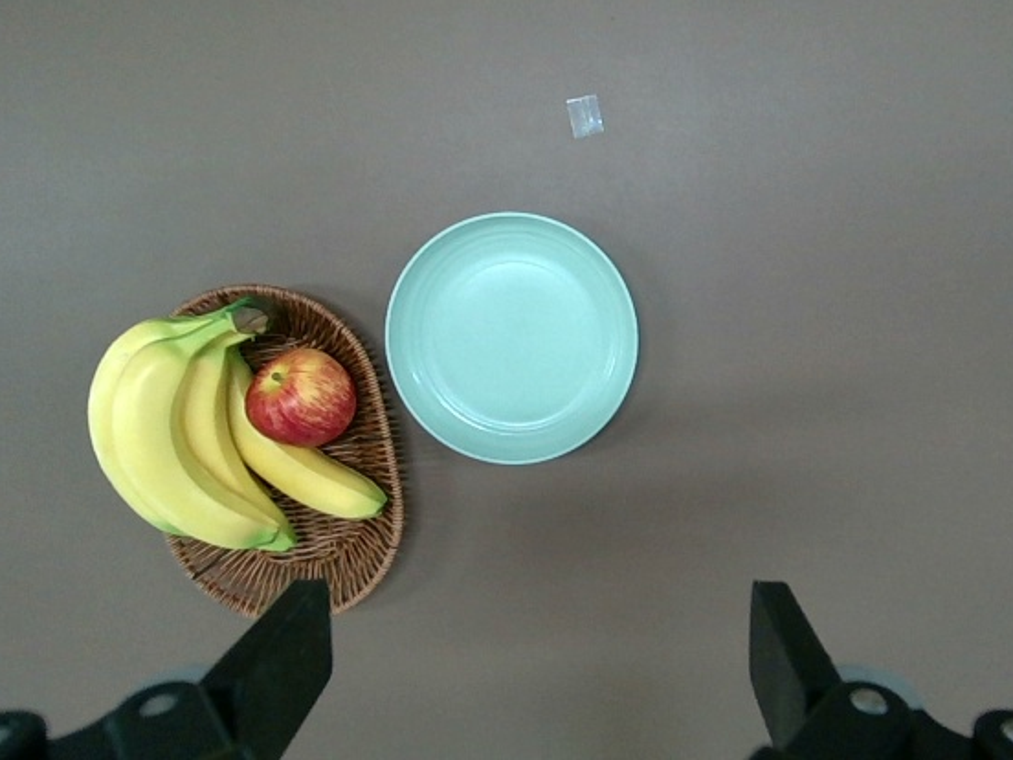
Q: Which one would be bigger if you held them side by side, the red-yellow apple or the pale mint-green plate @ (511, 318)?
A: pale mint-green plate
Q: With the small pale scrap as the reference, is the basket @ (347, 553) down or up on screen?
A: down
Q: is the pale mint-green plate @ (511, 318) down or up from the small pale scrap in the photo? one word answer
A: down
Q: Does the red-yellow apple need to move down or up in the image so that it reaches the basket @ (347, 553)?
A: down
Q: Toward which side of the frame must the basket @ (347, 553) be moved to get to the small pale scrap? Say left or right.
A: right
Q: The red-yellow apple is the destination. Which way should the pale mint-green plate @ (511, 318) be pushed: left or right?
A: left
